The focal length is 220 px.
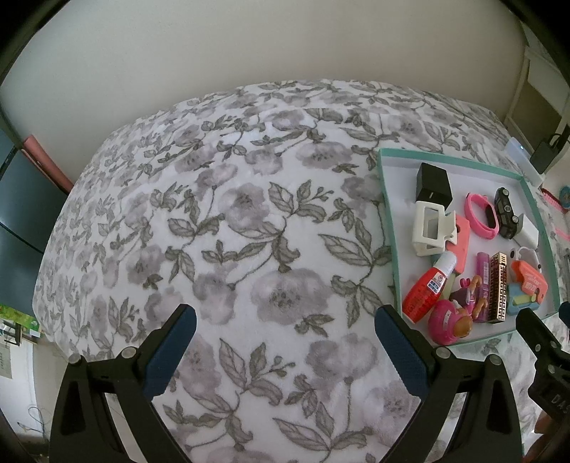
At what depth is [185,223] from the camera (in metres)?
0.274

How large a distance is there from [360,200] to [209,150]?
9.73 inches

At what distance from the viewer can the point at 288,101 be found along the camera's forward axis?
14.33 inches

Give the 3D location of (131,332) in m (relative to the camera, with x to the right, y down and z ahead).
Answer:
(-0.199, 0.114, 0.219)

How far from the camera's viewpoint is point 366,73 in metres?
0.379

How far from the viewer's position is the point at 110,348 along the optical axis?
0.213 metres

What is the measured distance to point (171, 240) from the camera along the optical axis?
267mm

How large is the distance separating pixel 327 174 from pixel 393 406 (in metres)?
0.275

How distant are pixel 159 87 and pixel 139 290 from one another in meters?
0.600

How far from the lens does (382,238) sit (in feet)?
0.723

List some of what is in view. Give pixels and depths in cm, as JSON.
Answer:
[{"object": "bed", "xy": [232, 214], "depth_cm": 26.6}]

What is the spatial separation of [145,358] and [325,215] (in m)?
0.221

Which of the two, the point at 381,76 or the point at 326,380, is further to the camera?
the point at 381,76

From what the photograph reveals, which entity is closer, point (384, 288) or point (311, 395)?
point (311, 395)

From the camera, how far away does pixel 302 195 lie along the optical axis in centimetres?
26.1

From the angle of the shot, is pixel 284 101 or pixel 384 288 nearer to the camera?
pixel 384 288

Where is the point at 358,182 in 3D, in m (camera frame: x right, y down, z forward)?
(0.092, -0.078, 0.256)

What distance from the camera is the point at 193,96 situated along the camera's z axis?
48.5cm
